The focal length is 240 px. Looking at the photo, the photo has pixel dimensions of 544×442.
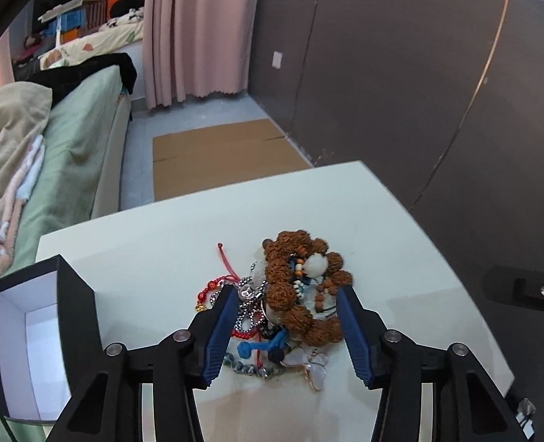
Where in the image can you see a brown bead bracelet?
(288, 268)

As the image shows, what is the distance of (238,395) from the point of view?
0.13 m

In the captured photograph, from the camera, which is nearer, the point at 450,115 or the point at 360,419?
the point at 360,419

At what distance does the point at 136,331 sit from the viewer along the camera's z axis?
151 mm

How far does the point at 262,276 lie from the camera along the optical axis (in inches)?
7.25

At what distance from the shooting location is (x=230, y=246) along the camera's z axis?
0.701ft

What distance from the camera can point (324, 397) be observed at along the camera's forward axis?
13.4 cm

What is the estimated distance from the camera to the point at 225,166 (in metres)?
0.99

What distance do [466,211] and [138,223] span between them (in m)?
0.65

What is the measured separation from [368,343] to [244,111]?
4.968 feet

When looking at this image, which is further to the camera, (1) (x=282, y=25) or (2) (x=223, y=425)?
(1) (x=282, y=25)

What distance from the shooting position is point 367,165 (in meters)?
0.74

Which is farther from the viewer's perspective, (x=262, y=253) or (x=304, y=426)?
(x=262, y=253)

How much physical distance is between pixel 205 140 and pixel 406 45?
3.197ft

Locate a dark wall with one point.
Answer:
(439, 94)

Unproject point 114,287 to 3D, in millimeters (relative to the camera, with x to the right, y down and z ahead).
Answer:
(-139, 57, 171)

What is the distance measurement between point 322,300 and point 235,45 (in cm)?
154.8

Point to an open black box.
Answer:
[32,331]

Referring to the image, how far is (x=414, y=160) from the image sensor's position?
560 millimetres

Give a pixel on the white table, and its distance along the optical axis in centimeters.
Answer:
(167, 237), 21.1 centimeters

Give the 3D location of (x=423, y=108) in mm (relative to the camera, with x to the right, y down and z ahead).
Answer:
(389, -298, 483)
